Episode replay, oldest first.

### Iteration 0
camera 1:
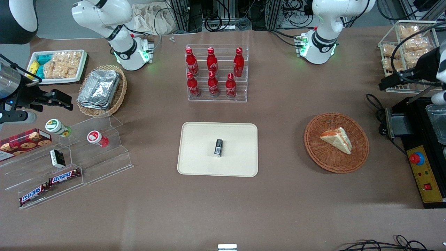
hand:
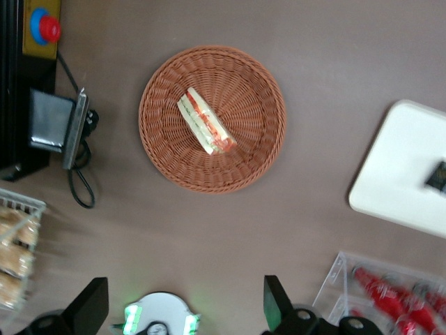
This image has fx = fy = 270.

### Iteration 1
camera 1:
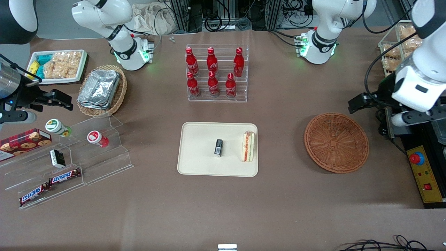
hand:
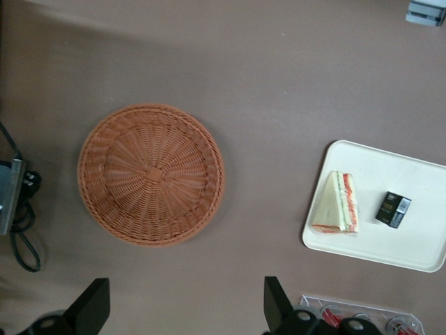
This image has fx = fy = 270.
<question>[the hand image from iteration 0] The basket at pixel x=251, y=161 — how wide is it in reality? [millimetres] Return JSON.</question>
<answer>{"answer_mm": 290}</answer>
